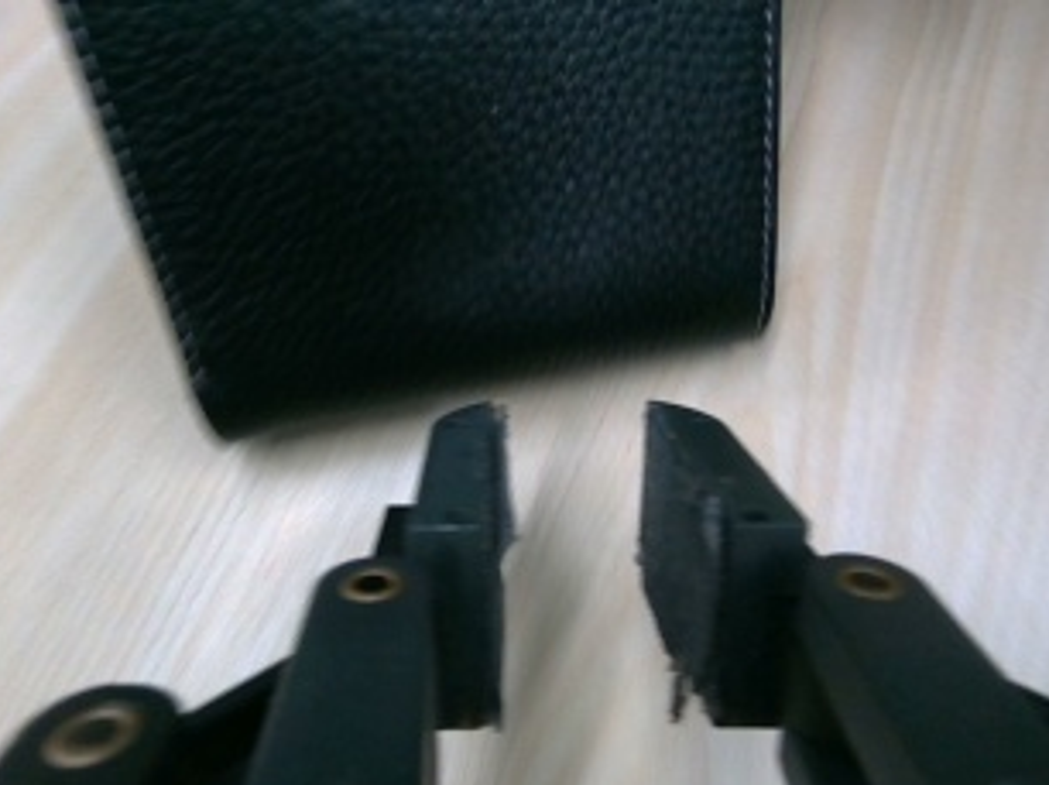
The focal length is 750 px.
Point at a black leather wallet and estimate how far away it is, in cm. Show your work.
Location: (450, 183)
Edges: (138, 217), (773, 217)
Size in pixels = 773 - 138 = 635 px
Real size ≈ 11.2 cm
Distance from the camera = focal length * real size / size in pixels = 750 * 11.2 / 635 = 13.2 cm
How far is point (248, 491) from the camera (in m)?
0.136
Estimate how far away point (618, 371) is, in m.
0.142
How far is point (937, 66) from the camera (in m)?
0.166
